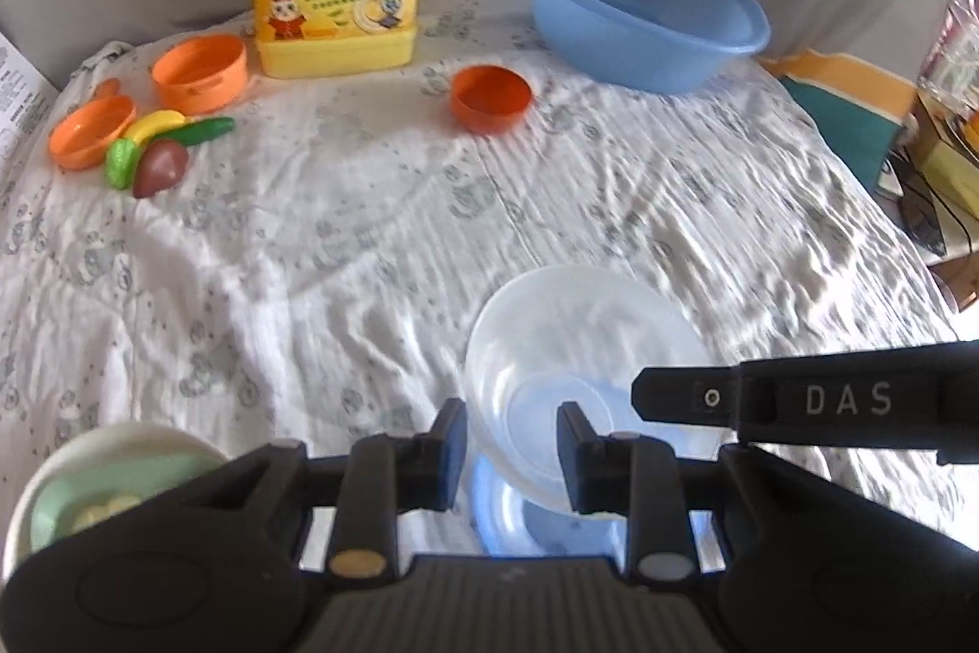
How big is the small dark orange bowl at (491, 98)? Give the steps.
Real span: about 6.4 cm
Edge pixels: (450, 96), (529, 104)
Span in the image = sqrt((529 - 450)^2 + (104 - 96)^2) = 79 px
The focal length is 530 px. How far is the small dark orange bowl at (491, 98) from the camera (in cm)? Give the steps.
Distance from the camera = focal length * real span / span in the image = 530 * 6.4 / 79 = 42.9 cm
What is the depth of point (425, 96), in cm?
42.2
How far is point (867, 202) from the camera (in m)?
0.459
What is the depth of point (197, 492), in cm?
7.2
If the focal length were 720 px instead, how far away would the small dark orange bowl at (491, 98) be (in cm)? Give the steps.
Distance from the camera = focal length * real span / span in the image = 720 * 6.4 / 79 = 58.3 cm
